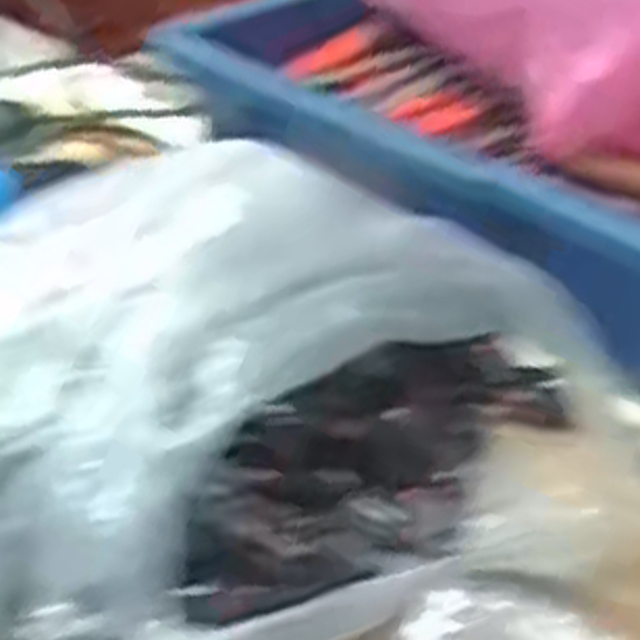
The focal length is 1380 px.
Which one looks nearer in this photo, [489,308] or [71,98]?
[489,308]

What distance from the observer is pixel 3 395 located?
454mm

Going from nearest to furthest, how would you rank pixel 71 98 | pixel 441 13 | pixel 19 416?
pixel 19 416, pixel 441 13, pixel 71 98

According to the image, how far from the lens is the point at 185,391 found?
41.6cm

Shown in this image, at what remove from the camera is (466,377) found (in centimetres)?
52.1

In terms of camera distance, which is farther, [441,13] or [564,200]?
[441,13]

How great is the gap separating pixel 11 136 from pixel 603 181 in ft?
0.97

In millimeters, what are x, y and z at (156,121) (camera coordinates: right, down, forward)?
(-82, -101, 722)

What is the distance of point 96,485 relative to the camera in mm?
394

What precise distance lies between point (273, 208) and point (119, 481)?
0.475 feet

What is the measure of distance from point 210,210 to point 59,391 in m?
0.09

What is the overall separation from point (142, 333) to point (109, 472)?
83 millimetres

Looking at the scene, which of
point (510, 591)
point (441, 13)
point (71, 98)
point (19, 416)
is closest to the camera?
point (510, 591)

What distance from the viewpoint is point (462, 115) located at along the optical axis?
64.6cm

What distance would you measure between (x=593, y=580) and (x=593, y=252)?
121mm

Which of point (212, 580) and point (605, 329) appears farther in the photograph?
point (605, 329)

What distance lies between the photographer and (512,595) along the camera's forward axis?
0.40 meters

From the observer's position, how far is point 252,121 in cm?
63.2

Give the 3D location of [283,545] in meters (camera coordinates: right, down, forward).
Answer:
(-0.012, 0.072, 0.437)

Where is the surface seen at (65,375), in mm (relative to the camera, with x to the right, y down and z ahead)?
(-83, 18, 459)

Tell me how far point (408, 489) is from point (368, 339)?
0.06 m

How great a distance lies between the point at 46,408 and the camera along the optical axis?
45.0cm

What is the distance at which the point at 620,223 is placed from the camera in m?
0.48
